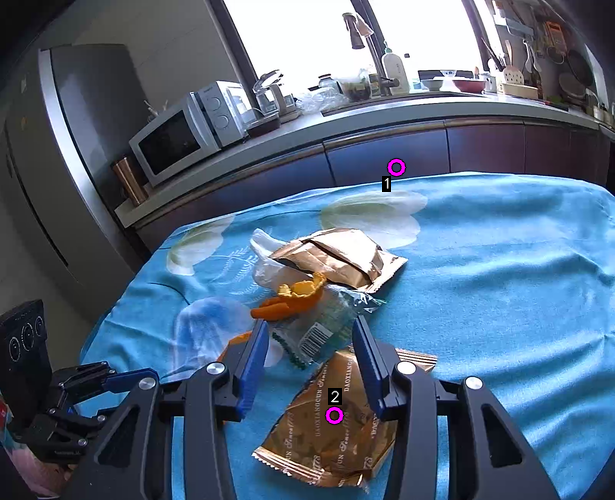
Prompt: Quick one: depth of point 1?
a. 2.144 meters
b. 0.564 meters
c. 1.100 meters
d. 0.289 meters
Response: b

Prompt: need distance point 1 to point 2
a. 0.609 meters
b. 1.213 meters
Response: a

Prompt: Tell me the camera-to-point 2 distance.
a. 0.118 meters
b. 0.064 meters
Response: a

